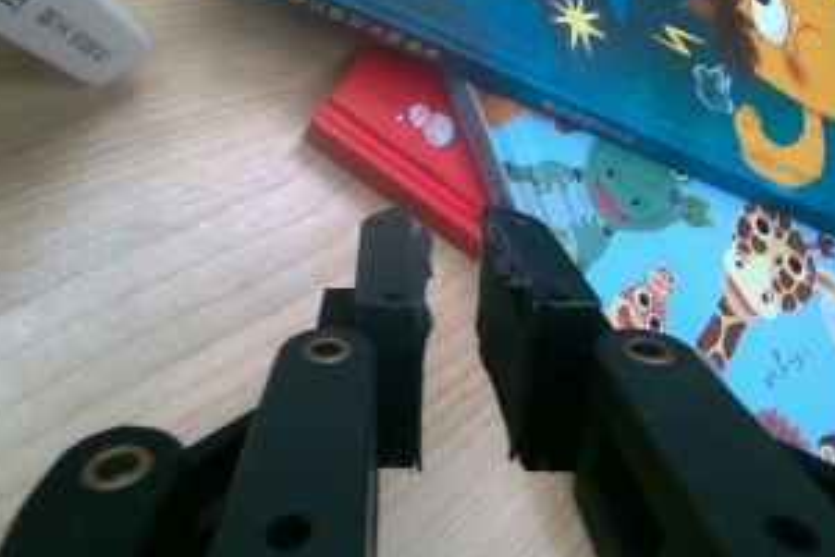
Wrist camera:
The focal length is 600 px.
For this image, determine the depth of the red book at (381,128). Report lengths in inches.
5.9 inches.
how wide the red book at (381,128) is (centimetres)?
3.0 centimetres.
